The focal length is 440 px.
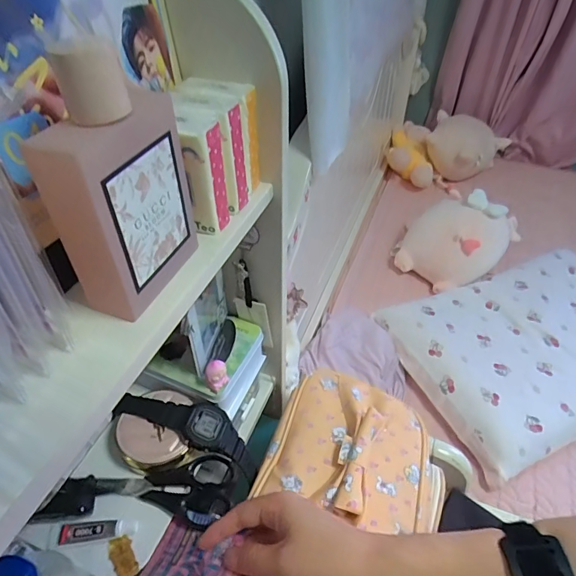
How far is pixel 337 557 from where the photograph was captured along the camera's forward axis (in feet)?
0.946

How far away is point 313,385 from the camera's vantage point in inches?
19.61

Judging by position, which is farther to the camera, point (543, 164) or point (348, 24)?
point (543, 164)

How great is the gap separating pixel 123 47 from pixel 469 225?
3.362 feet

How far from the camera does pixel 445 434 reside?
90.4cm

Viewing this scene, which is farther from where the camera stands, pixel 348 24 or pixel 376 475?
pixel 348 24

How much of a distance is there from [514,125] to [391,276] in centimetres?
119.6

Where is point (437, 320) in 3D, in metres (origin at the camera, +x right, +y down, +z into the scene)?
(0.348, 0.075, 1.018)

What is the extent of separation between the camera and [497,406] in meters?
0.867

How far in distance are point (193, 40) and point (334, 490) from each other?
37.4cm

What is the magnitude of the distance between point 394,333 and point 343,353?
0.139 meters

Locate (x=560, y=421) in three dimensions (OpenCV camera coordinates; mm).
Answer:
(527, 259, 846)

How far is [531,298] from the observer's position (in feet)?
3.524

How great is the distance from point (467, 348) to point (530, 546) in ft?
2.385

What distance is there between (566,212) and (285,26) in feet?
4.031

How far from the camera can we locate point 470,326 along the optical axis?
1019 millimetres

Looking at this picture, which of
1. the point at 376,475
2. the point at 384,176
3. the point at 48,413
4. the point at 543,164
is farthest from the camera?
the point at 543,164

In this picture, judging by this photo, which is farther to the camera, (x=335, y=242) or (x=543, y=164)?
(x=543, y=164)

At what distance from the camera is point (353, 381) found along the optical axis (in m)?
0.509

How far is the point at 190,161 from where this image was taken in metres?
0.259

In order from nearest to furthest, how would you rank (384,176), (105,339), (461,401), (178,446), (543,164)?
(105,339) → (178,446) → (461,401) → (384,176) → (543,164)

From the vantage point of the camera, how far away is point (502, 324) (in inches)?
40.42

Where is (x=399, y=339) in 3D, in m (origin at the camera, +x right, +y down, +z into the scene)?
(0.253, 0.118, 0.992)
